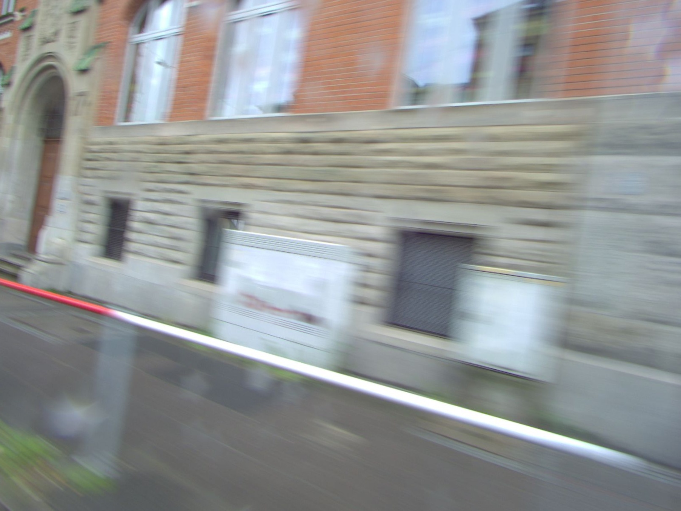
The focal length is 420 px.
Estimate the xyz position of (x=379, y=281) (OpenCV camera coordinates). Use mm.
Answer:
(500, 319, 5382)

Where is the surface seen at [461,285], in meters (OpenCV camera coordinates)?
(1.48, 0.35, 5.19)

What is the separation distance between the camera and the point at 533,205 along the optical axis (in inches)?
179

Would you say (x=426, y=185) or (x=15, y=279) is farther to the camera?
(x=15, y=279)

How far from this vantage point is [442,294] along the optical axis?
5257mm

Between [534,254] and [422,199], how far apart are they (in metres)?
1.41

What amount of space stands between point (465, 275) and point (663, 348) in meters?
2.00

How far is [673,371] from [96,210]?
382 inches

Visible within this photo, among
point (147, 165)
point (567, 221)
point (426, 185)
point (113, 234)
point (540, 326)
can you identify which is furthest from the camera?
point (113, 234)

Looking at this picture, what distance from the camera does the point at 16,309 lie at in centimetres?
681

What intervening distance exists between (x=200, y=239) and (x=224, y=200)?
1.00m

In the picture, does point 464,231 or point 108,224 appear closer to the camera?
point 464,231

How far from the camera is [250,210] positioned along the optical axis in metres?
6.61

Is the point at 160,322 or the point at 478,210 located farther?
the point at 160,322

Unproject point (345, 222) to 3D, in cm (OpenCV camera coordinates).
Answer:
(6, -43, 568)

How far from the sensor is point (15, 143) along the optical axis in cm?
1102

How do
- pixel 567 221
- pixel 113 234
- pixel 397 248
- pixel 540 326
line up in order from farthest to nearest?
pixel 113 234
pixel 397 248
pixel 567 221
pixel 540 326

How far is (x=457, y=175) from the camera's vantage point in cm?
502

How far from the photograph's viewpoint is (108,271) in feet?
27.1

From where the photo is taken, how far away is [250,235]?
6.49 meters

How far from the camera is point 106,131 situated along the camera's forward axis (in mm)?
8840

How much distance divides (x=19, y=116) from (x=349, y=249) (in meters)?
10.8

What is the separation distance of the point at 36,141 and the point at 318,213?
10008mm
